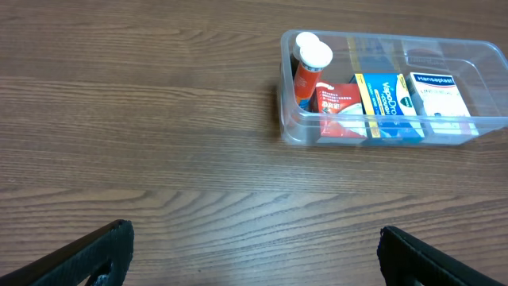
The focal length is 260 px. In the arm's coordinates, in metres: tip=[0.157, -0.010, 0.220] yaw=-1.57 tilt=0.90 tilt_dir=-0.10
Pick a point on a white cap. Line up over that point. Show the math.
White cap: pixel (316, 54)
Where the gripper would land: (229, 255)
Error right in the image ≈ 0.075 m
Error up in the image ≈ 0.187 m
Image right, in the arm's axes = (cos(yaw), sin(yaw)) = (cos(-1.57), sin(-1.57)) = (0.001, -1.000)
Image up, in the arm's axes = (-sin(yaw), cos(yaw)) = (1.000, 0.001)
Move = error right · image right + error up · image up = 0.075 · (0.001, -1.000) + 0.187 · (1.000, 0.001) = (0.187, -0.075) m
Target = tip + move = (0.157, -0.010) + (0.187, -0.075) = (0.344, -0.085) m
Distance to move = √(0.187² + (-0.075)²) = 0.201 m
Already lined up (within 0.02 m)? 0.201 ≥ 0.02, so no
